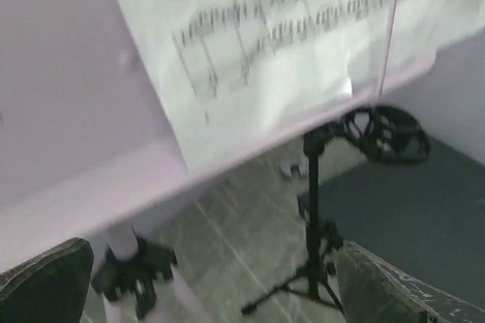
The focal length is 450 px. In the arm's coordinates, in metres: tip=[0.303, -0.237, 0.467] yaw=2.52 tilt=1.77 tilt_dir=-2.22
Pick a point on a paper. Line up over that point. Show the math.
Paper: at (258, 17)
Spot straight below the gripper: below the picture
Offset right in the picture ≈ 0.023 m
Offset up in the picture ≈ 0.110 m
Picture right, in the arm's axes = (cos(yaw), sin(yaw)) = (cos(2.52), sin(2.52)) = (-0.813, 0.582)
Picture up, in the arm's axes = (-sin(yaw), cos(yaw)) = (-0.582, -0.813)
Move = offset right × picture right + offset up × picture up = 0.023 × (-0.813, 0.582) + 0.110 × (-0.582, -0.813) = (-0.083, -0.076) m
New position = tip + move = (0.303, -0.237) + (-0.083, -0.076) = (0.220, -0.313) m
Length of the move = √((-0.083)² + (-0.076)²) = 0.113 m
Lined up to begin with (within 0.02 m)? 0.113 ≥ 0.02, so no
